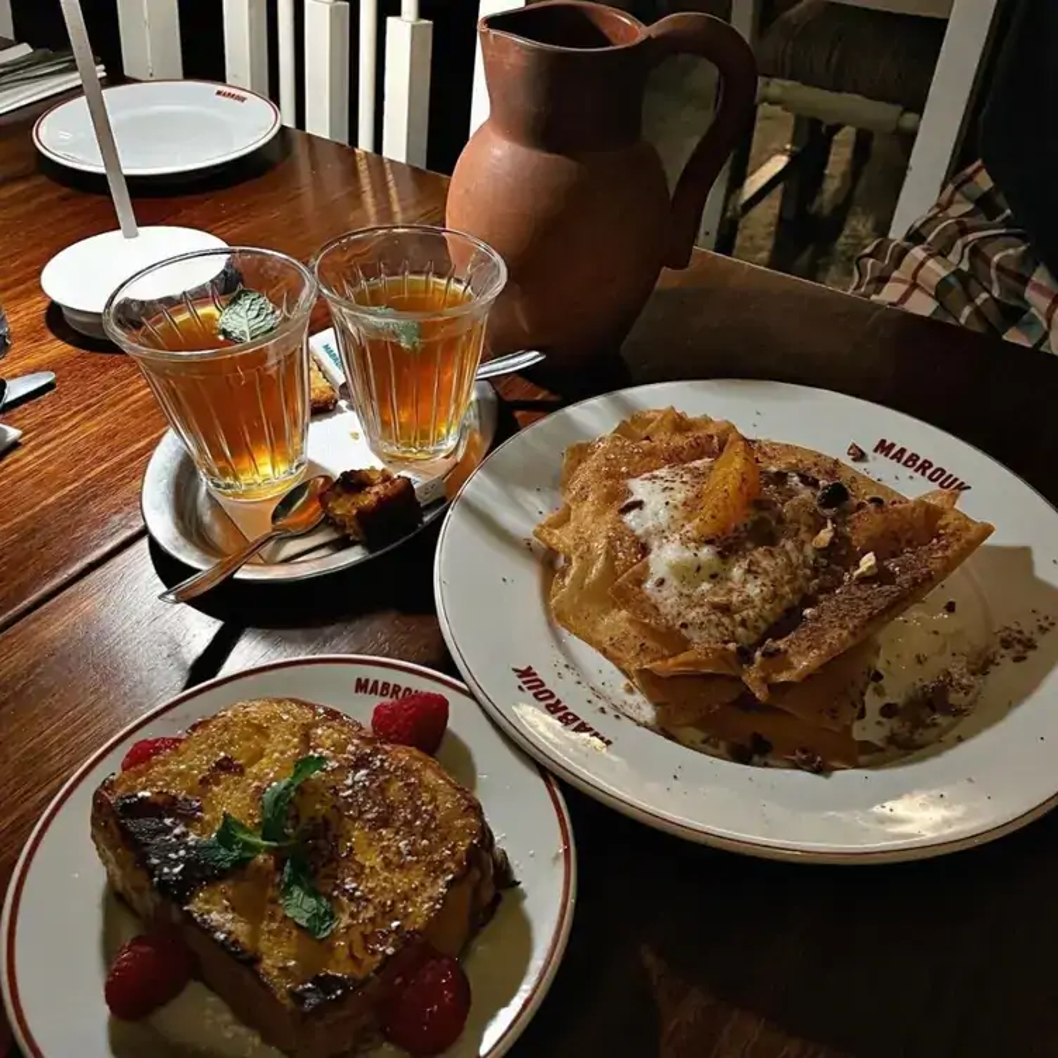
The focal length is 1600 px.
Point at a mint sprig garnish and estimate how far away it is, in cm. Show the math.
Location: (276, 843)
Edges: (262, 794), (317, 939)
Span in pixels = sqrt((317 - 262)^2 + (939 - 794)^2) = 155 px
Real span ≈ 4.9 cm
Depth = focal length * real span / span in pixels = 1600 * 4.9 / 155 = 50.6 cm
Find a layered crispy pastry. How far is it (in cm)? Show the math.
Location: (743, 577)
Edges: (549, 518), (887, 623)
Span in pixels = sqrt((887 - 549)^2 + (623 - 518)^2) = 354 px
Real span ≈ 13.6 cm
Depth = focal length * real span / span in pixels = 1600 * 13.6 / 354 = 61.5 cm
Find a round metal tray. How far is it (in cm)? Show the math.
Location: (327, 455)
Edges: (149, 531), (487, 452)
Span in pixels = sqrt((487 - 149)^2 + (531 - 452)^2) = 347 px
Real span ≈ 14.5 cm
Depth = focal length * real span / span in pixels = 1600 * 14.5 / 347 = 66.9 cm
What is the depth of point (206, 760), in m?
0.534
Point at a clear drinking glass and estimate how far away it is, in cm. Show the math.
Location: (224, 359)
Edges: (187, 255), (272, 494)
Span in pixels = sqrt((272 - 187)^2 + (494 - 255)^2) = 254 px
Real span ≈ 10.7 cm
Depth = focal length * real span / span in pixels = 1600 * 10.7 / 254 = 67.4 cm
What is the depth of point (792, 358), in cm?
79.2
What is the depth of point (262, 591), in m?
0.636
